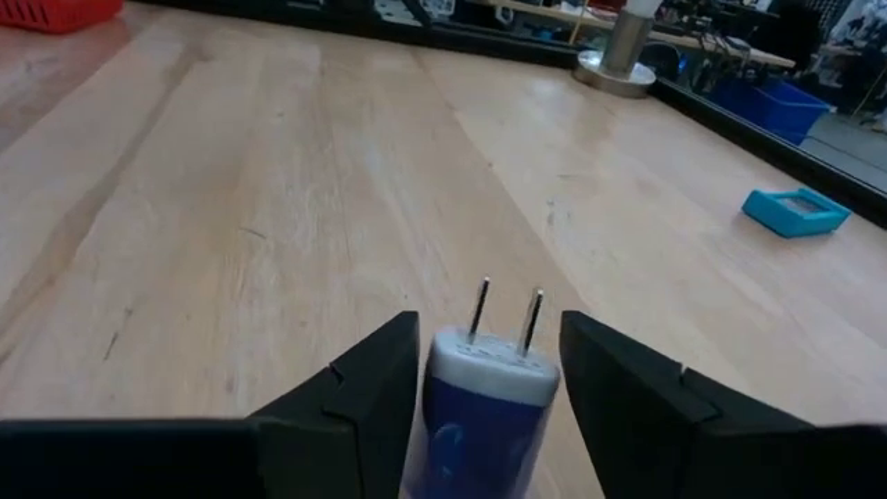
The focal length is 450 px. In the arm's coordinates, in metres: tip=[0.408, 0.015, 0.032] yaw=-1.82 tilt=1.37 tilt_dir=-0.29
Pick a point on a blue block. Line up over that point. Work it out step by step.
Blue block: pixel (798, 214)
Going straight down, the gripper lands at: (459, 426)
Error right in the image ≈ 0.218 m
Error up in the image ≈ 0.166 m
Image right, in the arm's axes = (cos(yaw), sin(yaw)) = (cos(-1.82), sin(-1.82)) = (-0.247, -0.969)
Image up, in the arm's axes = (-sin(yaw), cos(yaw)) = (0.969, -0.247)
Move = error right × image right + error up × image up = 0.218 × (-0.247, -0.969) + 0.166 × (0.969, -0.247) = (0.107, -0.252) m
Goal = tip + move = (0.408, 0.015) + (0.107, -0.252) = (0.515, -0.237) m
Distance to move = √(0.107² + (-0.252)²) = 0.274 m
Lined up to begin with (within 0.02 m)? 0.274 ≥ 0.02, so no
